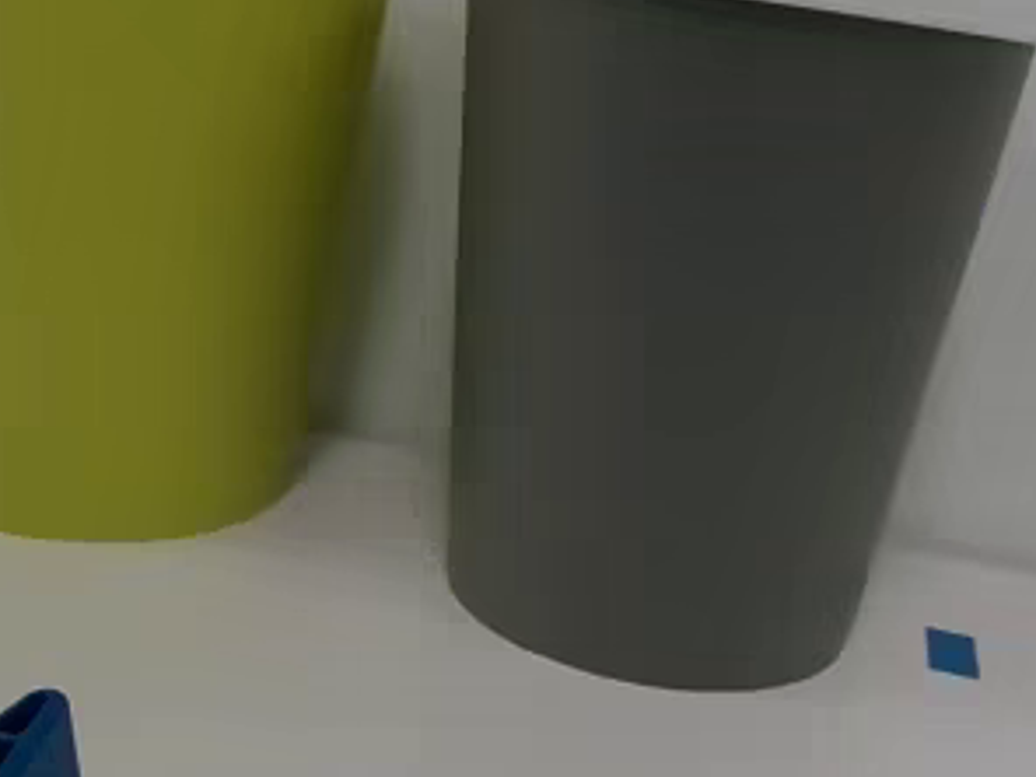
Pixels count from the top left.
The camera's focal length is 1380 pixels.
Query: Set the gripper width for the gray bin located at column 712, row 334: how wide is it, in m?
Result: 0.164 m.
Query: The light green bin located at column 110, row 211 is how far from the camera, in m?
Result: 0.464 m.
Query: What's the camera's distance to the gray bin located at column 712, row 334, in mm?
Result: 424 mm.
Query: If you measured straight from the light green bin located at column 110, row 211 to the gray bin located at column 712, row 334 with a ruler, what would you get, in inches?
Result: 8.2 in.
